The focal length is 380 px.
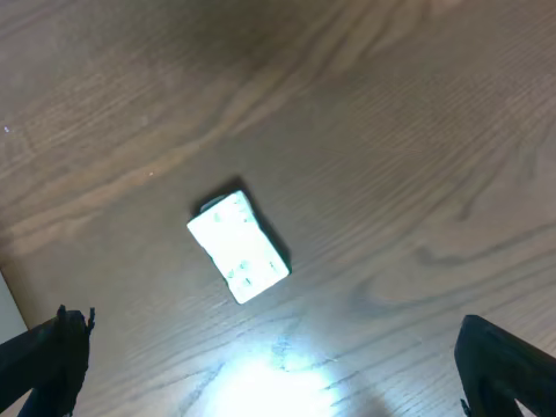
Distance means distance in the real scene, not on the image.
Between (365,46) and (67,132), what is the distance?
11.69 inches

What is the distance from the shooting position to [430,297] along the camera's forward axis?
355 mm

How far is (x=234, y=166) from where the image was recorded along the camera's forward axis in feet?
1.168

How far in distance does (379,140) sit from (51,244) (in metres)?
0.328

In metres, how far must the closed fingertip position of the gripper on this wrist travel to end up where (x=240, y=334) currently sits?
0.275

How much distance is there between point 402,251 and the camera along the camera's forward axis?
0.356 meters

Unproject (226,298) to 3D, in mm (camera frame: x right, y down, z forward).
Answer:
(-49, 85, 355)

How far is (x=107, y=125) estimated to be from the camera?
1.168 ft

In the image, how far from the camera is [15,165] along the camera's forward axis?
355 mm

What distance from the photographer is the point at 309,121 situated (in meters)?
0.357

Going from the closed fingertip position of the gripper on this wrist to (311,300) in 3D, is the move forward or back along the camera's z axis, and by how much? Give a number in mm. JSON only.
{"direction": "forward", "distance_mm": 260}

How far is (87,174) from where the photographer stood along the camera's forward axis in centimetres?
35.5

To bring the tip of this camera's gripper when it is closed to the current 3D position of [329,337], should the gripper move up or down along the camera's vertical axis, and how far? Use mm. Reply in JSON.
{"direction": "down", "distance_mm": 87}

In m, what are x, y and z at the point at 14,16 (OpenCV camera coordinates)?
(-0.257, -0.187, 0.357)

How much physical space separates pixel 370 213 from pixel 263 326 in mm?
146

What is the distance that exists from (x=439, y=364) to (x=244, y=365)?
183 mm

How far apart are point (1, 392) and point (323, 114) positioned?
32.9cm

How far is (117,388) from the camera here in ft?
1.159

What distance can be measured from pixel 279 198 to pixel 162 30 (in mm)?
197

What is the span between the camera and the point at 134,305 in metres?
0.354

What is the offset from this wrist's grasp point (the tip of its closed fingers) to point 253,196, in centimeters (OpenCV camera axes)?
(-2.1, -4.6, 26.1)

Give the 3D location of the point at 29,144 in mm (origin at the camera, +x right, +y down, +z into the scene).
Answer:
(-240, -62, 355)
